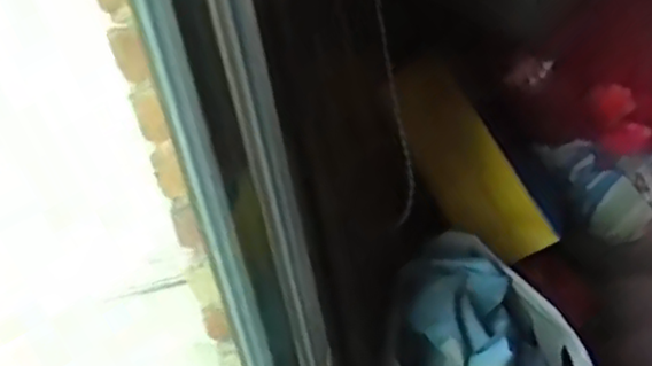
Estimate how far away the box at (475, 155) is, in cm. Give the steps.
Opposite edges: (400, 69), (523, 258)
Actual size ≈ 32.7 cm
Size in the image = √((523 − 400)² + (258 − 69)²) = 225 px
Focal length ≈ 820 px
Depth = focal length × actual size ÷ size in the image = 820 × 32.7 ÷ 225 = 119.2 cm
